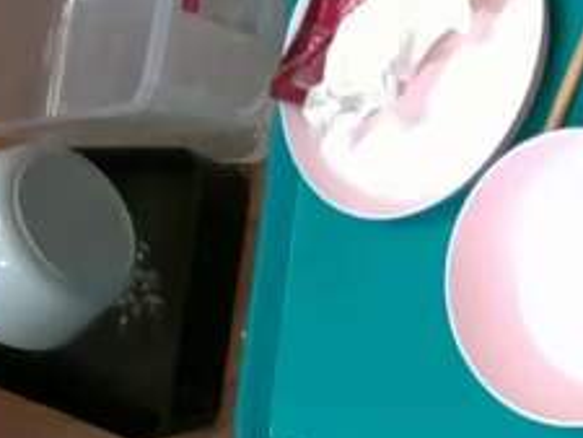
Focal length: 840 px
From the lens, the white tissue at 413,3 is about 439 mm away.
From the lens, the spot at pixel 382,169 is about 470 mm away.
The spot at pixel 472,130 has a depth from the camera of 426 mm.
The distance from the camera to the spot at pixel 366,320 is 469 mm.
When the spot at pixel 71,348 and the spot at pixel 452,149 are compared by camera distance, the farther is the spot at pixel 71,348.
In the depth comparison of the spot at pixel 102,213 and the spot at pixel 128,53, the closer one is the spot at pixel 102,213.
